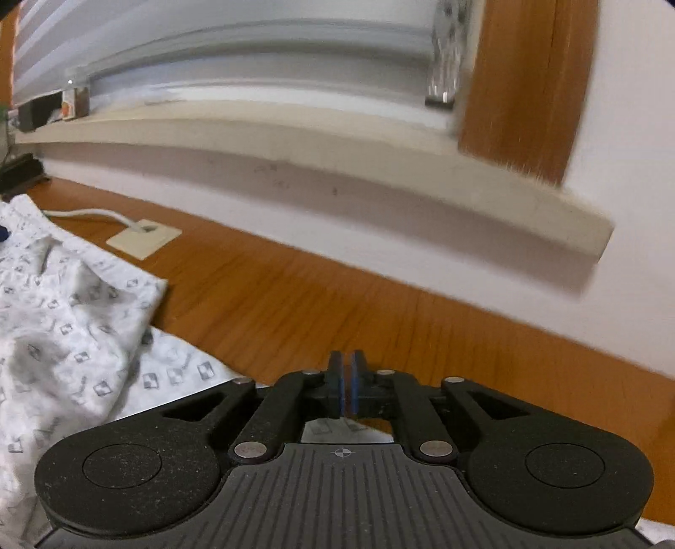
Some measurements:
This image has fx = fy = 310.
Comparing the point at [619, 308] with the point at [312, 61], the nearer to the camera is the point at [619, 308].
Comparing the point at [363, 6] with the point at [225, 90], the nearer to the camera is the point at [363, 6].
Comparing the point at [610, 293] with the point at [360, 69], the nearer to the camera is the point at [610, 293].
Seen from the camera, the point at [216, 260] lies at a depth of 245 millimeters.
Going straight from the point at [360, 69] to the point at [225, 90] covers 175 millimeters.
